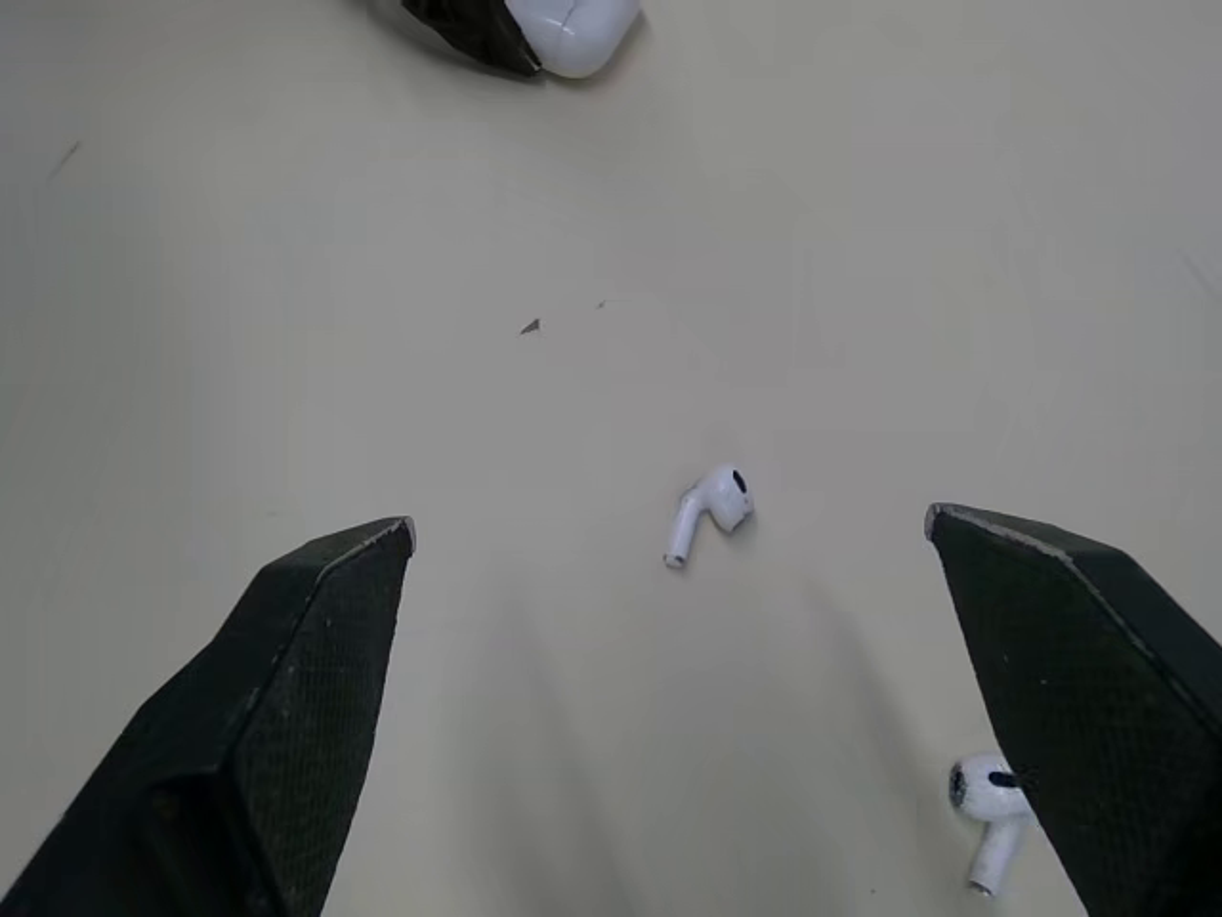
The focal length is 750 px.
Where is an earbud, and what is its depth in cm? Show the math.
Pixel: (722, 495)
Opposite edges: (666, 550), (743, 481)
Size in the image = √((743 − 666)² + (550 − 481)²) = 103 px
Actual size ≈ 2.7 cm
Distance = focal length × actual size / size in the image = 750 × 2.7 / 103 = 19.7 cm
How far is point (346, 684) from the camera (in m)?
0.077
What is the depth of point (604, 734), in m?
0.165
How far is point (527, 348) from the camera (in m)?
0.209
